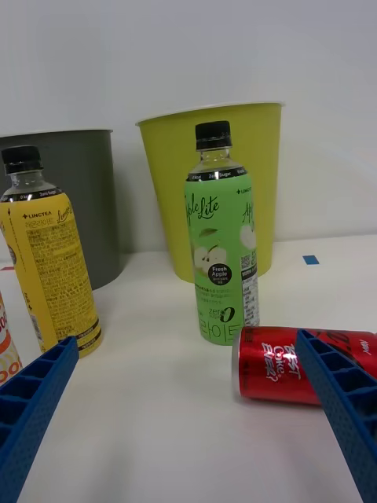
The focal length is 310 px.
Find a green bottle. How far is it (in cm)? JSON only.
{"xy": [219, 200], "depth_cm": 25.6}
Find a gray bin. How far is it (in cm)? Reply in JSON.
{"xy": [84, 168], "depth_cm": 41.9}
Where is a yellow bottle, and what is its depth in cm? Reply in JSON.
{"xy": [39, 229], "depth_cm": 26.5}
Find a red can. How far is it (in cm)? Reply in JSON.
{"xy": [258, 362], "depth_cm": 21.5}
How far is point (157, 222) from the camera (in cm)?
60.6
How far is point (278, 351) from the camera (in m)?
0.215
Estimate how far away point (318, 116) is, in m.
0.516
